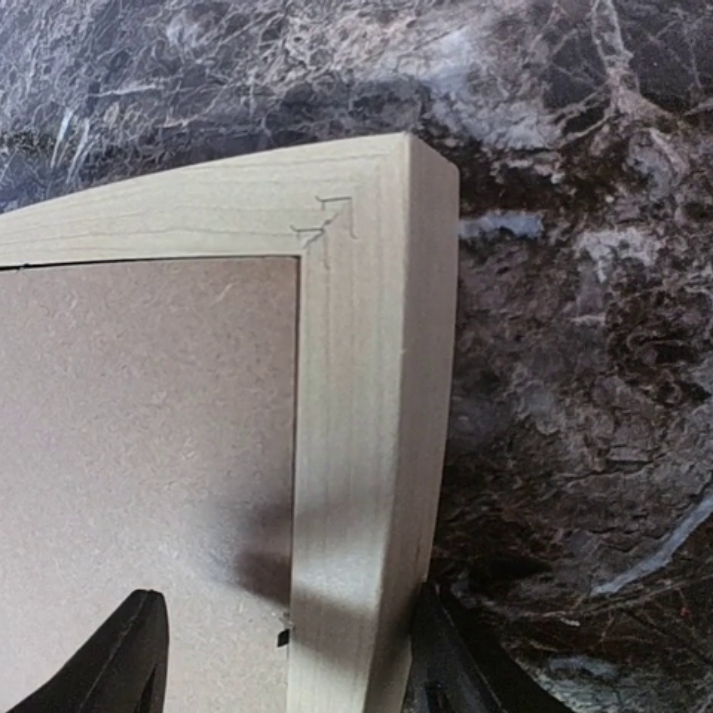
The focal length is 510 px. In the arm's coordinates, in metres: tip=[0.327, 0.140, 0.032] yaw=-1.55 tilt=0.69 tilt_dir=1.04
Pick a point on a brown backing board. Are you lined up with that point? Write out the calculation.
Brown backing board: at (79, 427)
Where the gripper would land if lowered straight down: (289, 615)
Error right in the image ≈ -0.069 m
Error up in the image ≈ 0.029 m
Image right, in the arm's axes = (cos(yaw), sin(yaw)) = (cos(-1.55), sin(-1.55)) = (0.021, -1.000)
Image up, in the arm's axes = (-sin(yaw), cos(yaw)) = (1.000, 0.021)
Move = error right × image right + error up × image up = -0.069 × (0.021, -1.000) + 0.029 × (1.000, 0.021) = (0.028, 0.070) m
New position = tip + move = (0.327, 0.140) + (0.028, 0.070) = (0.355, 0.210) m
Distance to move = √(0.028² + 0.070²) = 0.075 m
Lined up (within 0.02 m)? 0.075 ≥ 0.02, so no
